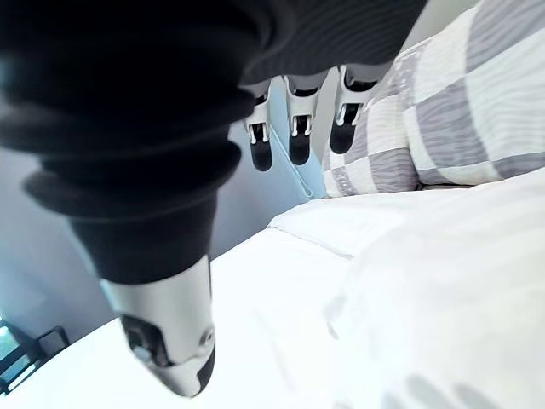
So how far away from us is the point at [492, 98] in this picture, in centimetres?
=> Approximately 36.8 cm.
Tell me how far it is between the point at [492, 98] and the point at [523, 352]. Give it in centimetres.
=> Approximately 36.4 cm.
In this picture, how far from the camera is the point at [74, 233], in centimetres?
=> Approximately 6.1 cm.
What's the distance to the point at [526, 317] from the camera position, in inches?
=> Approximately 6.6 in.
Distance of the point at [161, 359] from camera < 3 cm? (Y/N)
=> N.
